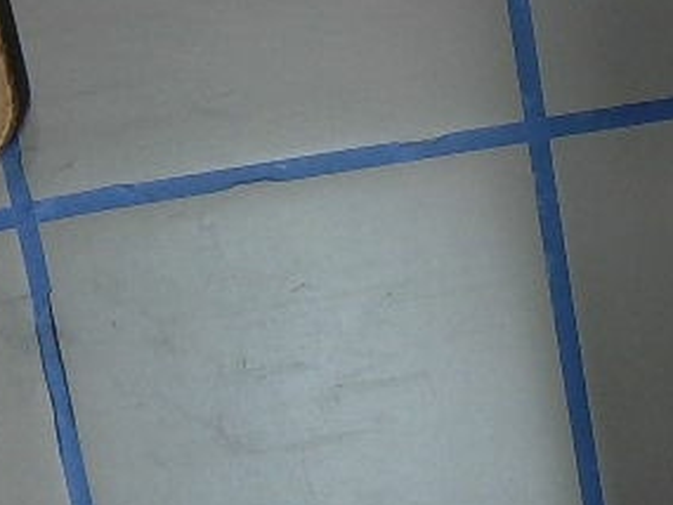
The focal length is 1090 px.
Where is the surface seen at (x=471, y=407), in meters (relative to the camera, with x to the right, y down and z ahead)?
(0.063, 0.073, 0.513)

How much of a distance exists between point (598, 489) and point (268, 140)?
0.226m

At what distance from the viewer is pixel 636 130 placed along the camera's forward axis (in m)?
0.484

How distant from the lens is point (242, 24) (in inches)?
19.75

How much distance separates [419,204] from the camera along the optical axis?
0.502 m

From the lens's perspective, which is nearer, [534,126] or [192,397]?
[534,126]

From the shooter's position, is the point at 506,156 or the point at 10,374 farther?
the point at 10,374

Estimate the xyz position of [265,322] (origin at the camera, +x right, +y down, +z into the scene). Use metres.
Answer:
(-0.033, 0.033, 0.520)

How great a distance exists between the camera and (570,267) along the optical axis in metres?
0.497

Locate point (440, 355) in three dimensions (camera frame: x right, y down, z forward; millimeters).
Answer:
(49, 48, 511)

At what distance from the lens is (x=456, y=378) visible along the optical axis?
512mm

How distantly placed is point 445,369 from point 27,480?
20.8cm

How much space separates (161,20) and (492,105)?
0.509ft

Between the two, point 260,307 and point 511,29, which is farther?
point 260,307

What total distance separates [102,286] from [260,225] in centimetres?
8.0

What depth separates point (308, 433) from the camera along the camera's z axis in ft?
1.724

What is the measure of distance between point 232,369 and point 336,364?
0.049 metres

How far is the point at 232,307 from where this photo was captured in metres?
0.522

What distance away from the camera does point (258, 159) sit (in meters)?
0.510

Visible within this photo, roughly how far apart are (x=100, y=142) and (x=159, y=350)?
0.101 meters

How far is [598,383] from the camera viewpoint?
0.503m
